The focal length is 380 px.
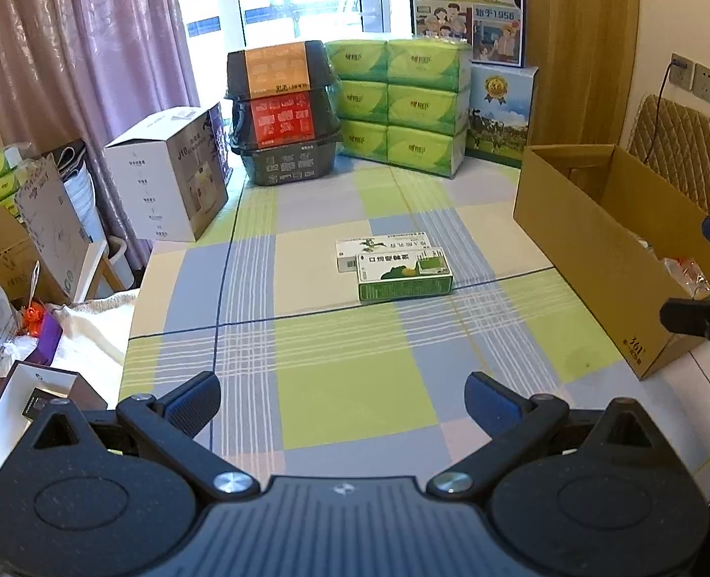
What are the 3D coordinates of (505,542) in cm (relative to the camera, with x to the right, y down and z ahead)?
(2.3, 3.9, 4.5)

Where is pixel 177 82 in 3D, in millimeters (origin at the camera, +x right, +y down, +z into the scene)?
(-689, -807, 1192)

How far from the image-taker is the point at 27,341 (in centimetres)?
69.1

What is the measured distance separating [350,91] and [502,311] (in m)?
0.49

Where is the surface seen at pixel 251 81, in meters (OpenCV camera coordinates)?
(-0.168, -0.341, 0.534)

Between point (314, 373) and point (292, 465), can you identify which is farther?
point (314, 373)

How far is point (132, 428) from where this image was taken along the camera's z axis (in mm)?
74

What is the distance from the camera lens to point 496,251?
0.51 meters

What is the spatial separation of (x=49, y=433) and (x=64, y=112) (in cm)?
174.3

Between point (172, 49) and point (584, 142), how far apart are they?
1.47 metres

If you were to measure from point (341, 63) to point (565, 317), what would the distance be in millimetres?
574

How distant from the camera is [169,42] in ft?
3.54

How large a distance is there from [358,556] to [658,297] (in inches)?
15.67

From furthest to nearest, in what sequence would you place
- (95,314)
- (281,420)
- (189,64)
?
(189,64) > (95,314) > (281,420)

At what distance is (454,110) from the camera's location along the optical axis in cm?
57.1

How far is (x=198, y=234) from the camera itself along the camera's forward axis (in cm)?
56.3

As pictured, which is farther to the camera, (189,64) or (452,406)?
(189,64)

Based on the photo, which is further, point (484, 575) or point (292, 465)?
point (292, 465)

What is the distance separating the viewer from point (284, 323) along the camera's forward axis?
439 millimetres

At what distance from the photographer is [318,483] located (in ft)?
0.20

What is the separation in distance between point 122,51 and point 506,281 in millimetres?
1564

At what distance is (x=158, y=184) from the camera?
0.49 m

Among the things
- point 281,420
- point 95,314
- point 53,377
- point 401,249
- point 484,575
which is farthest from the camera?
point 95,314
